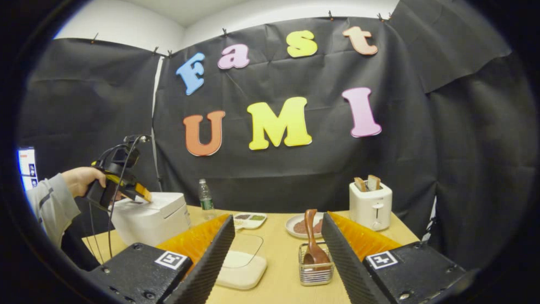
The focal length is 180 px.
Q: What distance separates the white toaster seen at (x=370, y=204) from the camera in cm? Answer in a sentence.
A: The white toaster seen at (x=370, y=204) sits about 46.2 cm away.
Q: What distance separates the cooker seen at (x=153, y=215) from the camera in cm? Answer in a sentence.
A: The cooker seen at (x=153, y=215) sits about 39.7 cm away.
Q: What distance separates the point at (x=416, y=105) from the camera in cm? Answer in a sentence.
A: The point at (x=416, y=105) sits about 69.7 cm away.
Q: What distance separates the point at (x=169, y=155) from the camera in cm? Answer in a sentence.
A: The point at (x=169, y=155) sits about 110.6 cm away.
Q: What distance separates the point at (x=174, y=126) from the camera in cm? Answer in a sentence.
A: The point at (x=174, y=126) sits about 111.6 cm away.
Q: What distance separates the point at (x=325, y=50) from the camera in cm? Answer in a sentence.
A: The point at (x=325, y=50) sits about 89.7 cm away.
